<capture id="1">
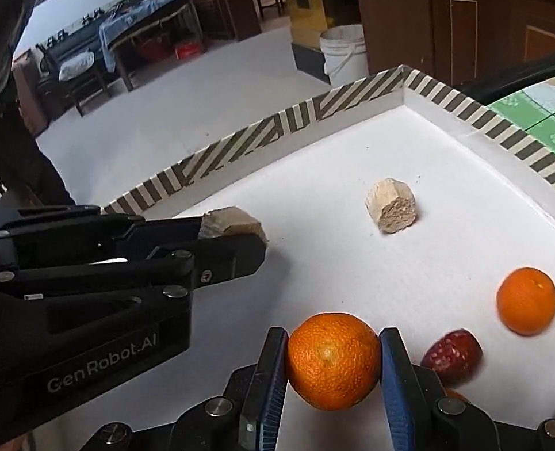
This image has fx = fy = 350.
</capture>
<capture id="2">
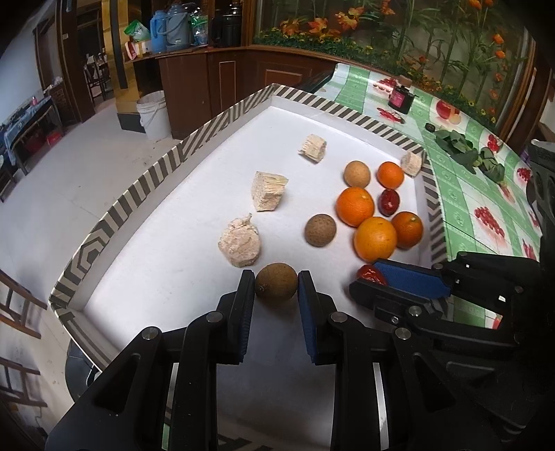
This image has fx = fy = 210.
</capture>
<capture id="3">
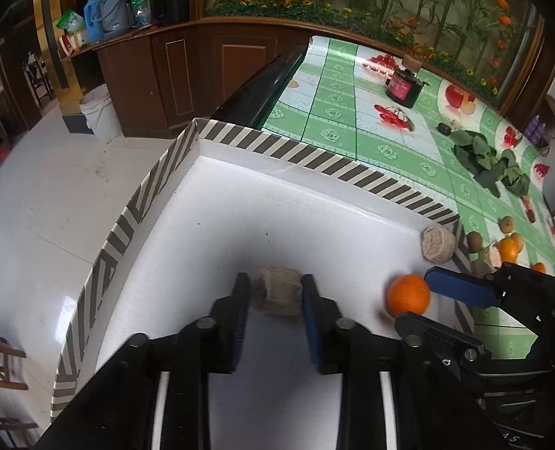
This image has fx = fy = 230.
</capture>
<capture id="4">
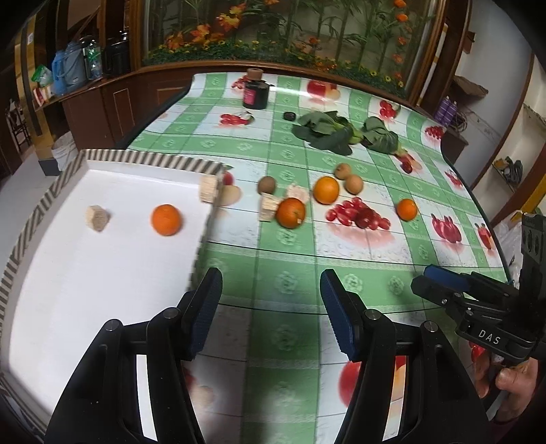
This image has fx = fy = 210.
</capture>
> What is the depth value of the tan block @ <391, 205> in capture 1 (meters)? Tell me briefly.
Maybe 0.173 m.
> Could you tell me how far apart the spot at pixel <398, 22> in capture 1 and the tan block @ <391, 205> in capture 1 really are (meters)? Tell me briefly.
Best guess: 1.395 m.
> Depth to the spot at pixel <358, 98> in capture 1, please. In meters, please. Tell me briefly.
That's 0.238 m.
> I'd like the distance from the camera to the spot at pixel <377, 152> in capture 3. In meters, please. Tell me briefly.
Roughly 0.225 m.
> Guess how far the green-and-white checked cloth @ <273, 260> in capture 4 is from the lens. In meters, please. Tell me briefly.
The green-and-white checked cloth @ <273, 260> in capture 4 sits about 0.199 m away.
